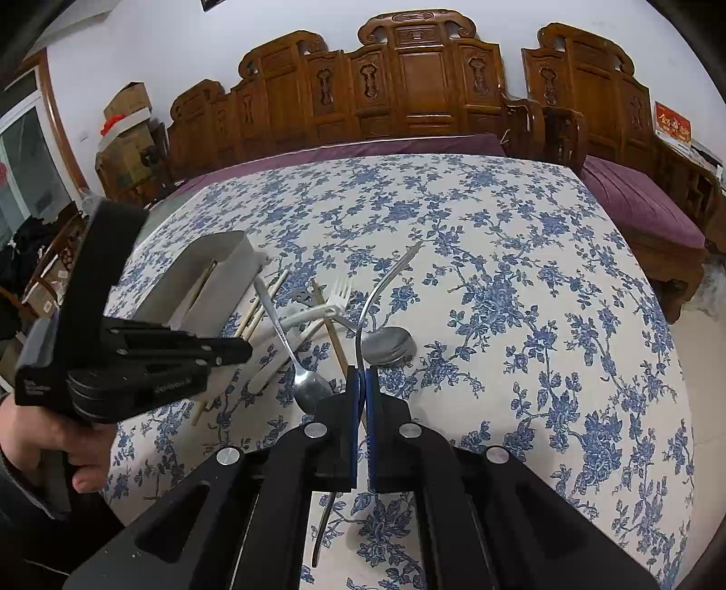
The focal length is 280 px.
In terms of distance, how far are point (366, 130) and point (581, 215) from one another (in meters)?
1.072

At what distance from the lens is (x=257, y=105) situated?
1.156 metres

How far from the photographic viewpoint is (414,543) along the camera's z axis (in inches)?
5.27

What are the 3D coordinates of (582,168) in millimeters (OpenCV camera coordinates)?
(599, -374, 509)

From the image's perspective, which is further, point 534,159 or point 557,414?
point 534,159

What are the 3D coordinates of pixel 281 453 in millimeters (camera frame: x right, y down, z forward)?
(-22, 41, 68)

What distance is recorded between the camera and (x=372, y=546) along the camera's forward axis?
13.7 cm

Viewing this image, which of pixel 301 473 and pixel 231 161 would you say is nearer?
pixel 301 473

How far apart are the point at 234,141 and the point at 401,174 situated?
1.366 meters

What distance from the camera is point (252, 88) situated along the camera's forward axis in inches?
43.26

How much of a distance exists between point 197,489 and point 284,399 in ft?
0.601

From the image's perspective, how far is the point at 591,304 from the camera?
22.6cm

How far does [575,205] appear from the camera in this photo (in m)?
0.350

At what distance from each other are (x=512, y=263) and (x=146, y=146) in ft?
7.131

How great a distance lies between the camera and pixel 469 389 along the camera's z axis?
0.204 metres

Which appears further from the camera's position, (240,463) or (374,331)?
(374,331)

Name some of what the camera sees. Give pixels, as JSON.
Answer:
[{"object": "metal fork", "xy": [386, 282]}]

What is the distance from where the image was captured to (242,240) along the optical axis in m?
0.328
